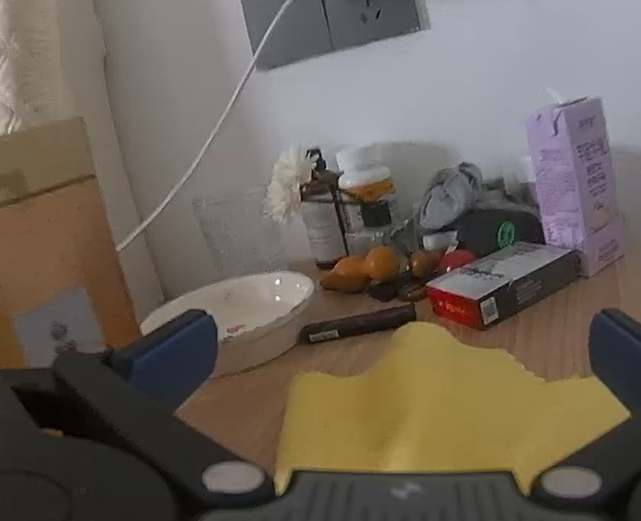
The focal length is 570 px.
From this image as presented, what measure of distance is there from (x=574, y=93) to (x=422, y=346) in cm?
31.4

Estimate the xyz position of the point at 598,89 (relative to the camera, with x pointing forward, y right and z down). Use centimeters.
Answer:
(43.0, 23.5, -14.2)

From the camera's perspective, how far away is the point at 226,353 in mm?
357

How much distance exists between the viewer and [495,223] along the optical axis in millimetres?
423

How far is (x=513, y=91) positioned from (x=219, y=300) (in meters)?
0.31

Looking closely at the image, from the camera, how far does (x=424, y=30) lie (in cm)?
47.5

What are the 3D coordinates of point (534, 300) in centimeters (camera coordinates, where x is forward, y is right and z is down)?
(34.5, 13.4, 2.8)

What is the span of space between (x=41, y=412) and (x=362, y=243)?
391 millimetres

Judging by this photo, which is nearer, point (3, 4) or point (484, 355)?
point (484, 355)

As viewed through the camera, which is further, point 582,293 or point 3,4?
point 3,4

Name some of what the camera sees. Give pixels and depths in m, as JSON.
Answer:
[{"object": "wooden bedside tabletop", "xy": [555, 342], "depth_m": 0.294}, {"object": "milk carton", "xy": [573, 182], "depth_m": 0.343}, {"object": "yellow cloth", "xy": [438, 411], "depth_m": 0.211}, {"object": "pill bottle", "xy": [366, 174], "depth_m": 0.498}]

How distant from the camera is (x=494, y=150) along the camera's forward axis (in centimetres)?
49.2

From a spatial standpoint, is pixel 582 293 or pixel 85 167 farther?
pixel 582 293

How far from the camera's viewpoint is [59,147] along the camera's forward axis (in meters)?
0.24

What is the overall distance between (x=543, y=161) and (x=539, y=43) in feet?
0.49

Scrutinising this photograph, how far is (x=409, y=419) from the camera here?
0.21 m

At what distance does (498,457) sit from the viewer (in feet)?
0.61

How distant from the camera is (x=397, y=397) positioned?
0.23 m
